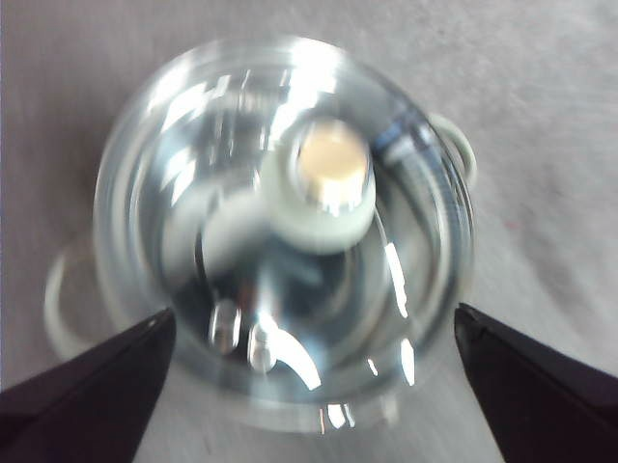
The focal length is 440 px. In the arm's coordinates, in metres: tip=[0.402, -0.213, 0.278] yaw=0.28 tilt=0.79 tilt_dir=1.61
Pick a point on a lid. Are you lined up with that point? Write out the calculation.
Lid: pixel (281, 232)
Going straight down, the gripper lands at: (243, 383)
Gap right in the image ≈ 0.005 m
Gap up in the image ≈ 0.074 m
Image right, in the arm's axes = (cos(yaw), sin(yaw)) = (cos(0.28), sin(0.28)) = (0.961, 0.276)
Image up, in the arm's axes = (-sin(yaw), cos(yaw)) = (-0.276, 0.961)
Move = gap right · image right + gap up · image up = 0.005 · (0.961, 0.276) + 0.074 · (-0.276, 0.961) = (-0.016, 0.072) m
Goal = tip + move = (0.402, -0.213) + (-0.016, 0.072) = (0.386, -0.141) m
Length of the move = √((-0.016)² + 0.072²) = 0.074 m
Lined up (within 0.02 m)? 0.074 ≥ 0.02, so no
